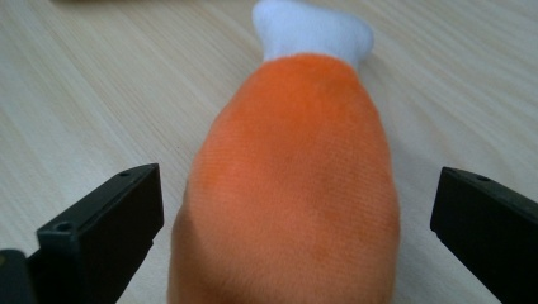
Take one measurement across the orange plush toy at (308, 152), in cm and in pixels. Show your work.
True size ≈ 6.3 cm
Edges: (199, 152), (388, 152)
Apparent size = 388 - 199 = 189 px
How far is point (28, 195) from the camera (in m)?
0.130
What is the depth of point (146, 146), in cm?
13.5
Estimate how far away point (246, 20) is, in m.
0.156
